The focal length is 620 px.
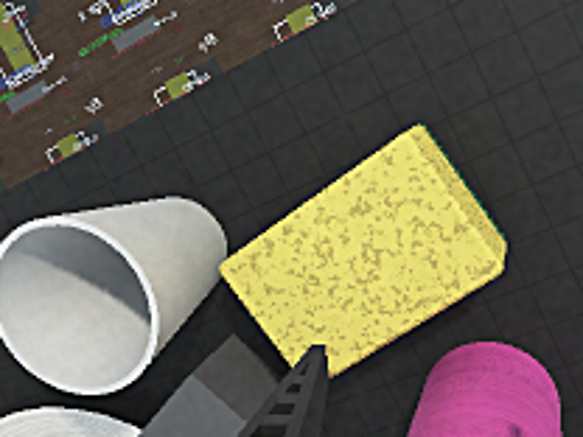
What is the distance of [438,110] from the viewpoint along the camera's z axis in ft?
0.893

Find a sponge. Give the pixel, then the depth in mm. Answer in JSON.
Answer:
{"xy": [368, 256], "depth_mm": 264}

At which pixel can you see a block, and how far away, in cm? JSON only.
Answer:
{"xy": [206, 413], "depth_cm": 31.6}

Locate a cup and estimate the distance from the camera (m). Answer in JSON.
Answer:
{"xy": [96, 295], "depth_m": 0.330}

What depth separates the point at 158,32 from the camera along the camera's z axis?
4.345ft

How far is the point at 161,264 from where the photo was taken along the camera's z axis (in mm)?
273

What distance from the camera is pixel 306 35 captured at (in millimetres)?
287
